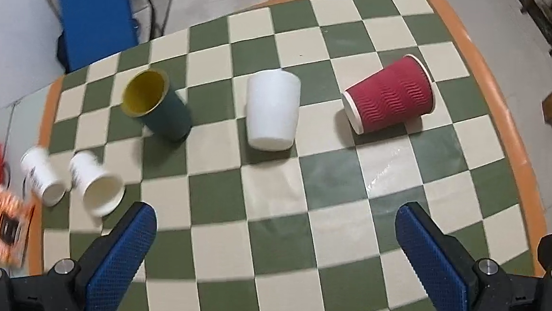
direction to move the white cup located at (272, 112) to reach the dark green cup located at (160, 107), left or right: left
In this photo, the way the red ribbed paper cup located at (389, 95) must go, left or right, to reach the dark green cup located at (160, 107) is left.
